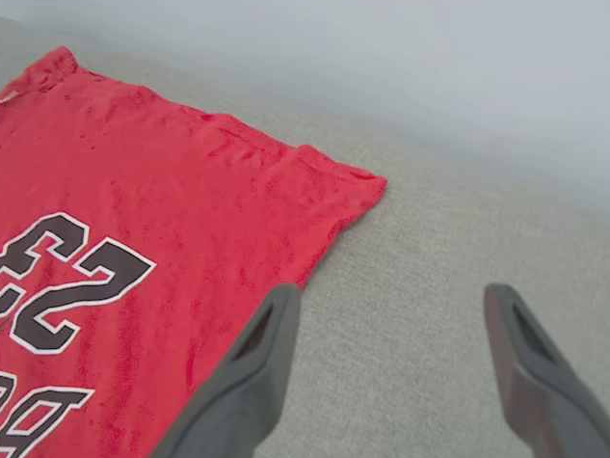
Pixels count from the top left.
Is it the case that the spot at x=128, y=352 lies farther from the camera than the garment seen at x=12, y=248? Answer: nope
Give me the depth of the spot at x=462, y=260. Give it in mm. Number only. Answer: 319
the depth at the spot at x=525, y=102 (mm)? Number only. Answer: 498
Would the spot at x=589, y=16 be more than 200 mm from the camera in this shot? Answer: yep
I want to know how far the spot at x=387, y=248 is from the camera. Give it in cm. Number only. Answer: 32.8
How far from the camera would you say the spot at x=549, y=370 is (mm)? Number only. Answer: 73
